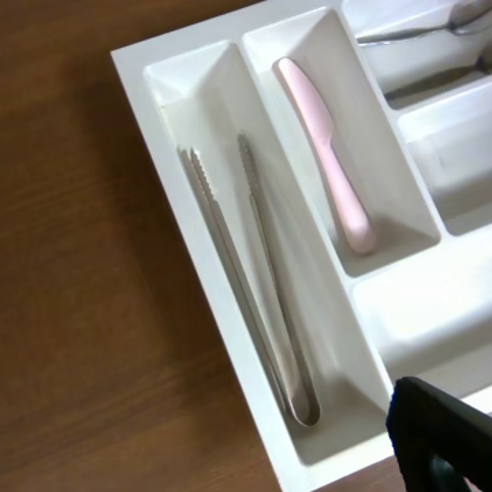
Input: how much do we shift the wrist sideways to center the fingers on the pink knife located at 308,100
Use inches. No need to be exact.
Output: 4 to the right
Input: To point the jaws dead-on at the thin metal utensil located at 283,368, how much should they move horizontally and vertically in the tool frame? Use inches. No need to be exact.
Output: 3 to the right and 6 down
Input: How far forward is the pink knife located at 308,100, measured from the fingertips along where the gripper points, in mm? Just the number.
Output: 317
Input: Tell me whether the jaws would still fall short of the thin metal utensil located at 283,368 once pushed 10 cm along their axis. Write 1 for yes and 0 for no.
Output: 1
